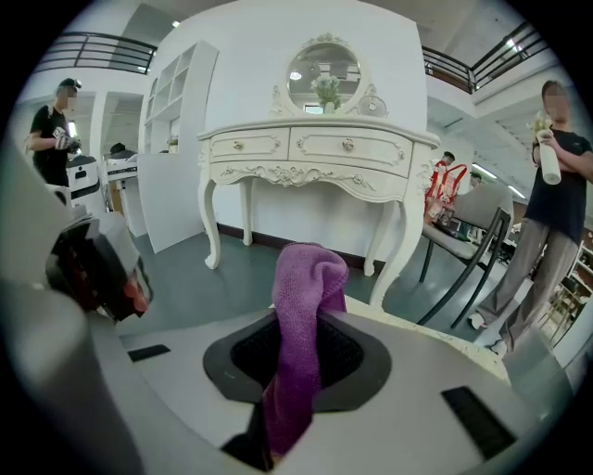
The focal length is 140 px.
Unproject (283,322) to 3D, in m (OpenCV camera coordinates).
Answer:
(-0.010, 0.057, 0.086)

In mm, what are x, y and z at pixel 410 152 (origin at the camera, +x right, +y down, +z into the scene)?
(342, -263, 320)

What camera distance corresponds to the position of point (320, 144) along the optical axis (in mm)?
397

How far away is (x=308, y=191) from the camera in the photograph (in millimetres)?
892

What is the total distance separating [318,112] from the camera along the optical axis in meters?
0.66

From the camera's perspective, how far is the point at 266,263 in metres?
0.94

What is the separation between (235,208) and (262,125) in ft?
2.79

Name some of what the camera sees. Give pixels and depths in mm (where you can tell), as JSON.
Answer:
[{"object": "cloth", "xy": [306, 277], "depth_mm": 100}, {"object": "white dressing table", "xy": [314, 153], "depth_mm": 415}, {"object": "black-framed chair", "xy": [460, 249]}, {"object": "spray bottle", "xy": [549, 165]}]

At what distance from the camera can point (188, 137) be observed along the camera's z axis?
848 mm

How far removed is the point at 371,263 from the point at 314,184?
2.098 feet

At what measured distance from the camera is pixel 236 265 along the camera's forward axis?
894mm

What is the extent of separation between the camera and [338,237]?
94.4 centimetres

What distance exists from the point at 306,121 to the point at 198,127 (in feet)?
3.89

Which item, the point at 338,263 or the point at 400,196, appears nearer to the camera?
the point at 338,263

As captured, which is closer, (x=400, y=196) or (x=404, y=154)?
(x=404, y=154)

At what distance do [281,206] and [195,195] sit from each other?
88.5cm

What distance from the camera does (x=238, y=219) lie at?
117.4 centimetres

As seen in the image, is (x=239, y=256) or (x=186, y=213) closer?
(x=239, y=256)
